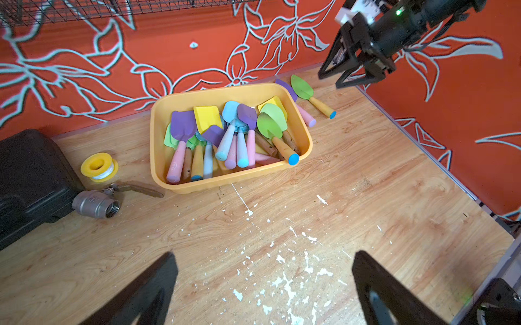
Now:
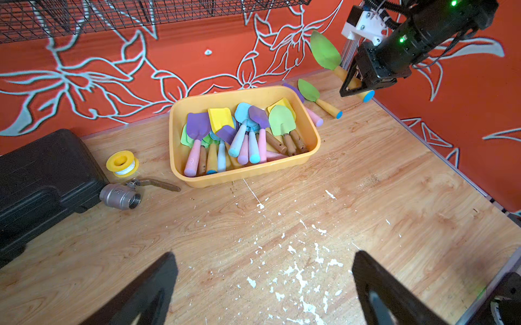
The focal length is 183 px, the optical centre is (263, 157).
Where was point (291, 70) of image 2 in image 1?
[284, 65]
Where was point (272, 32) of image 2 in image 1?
[263, 24]
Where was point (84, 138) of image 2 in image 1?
[56, 138]
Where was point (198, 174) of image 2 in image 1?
[182, 180]
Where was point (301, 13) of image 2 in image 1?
[295, 4]
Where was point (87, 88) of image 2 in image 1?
[56, 83]
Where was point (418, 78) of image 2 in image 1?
[413, 77]
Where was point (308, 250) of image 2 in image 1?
[298, 259]
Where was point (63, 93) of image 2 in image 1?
[29, 89]
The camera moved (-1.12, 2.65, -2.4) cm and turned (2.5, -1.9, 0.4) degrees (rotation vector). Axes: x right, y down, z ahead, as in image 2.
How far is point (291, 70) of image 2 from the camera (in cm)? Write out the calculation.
In image 1: (284, 65)
Lens distortion: small, but non-square pixels can throw off triangulation
Depth by eye ≈ 71.6 cm
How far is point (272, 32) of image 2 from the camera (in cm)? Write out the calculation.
In image 1: (263, 24)
Lens distortion: small, but non-square pixels can throw off triangulation
Depth by eye ≈ 57.1 cm
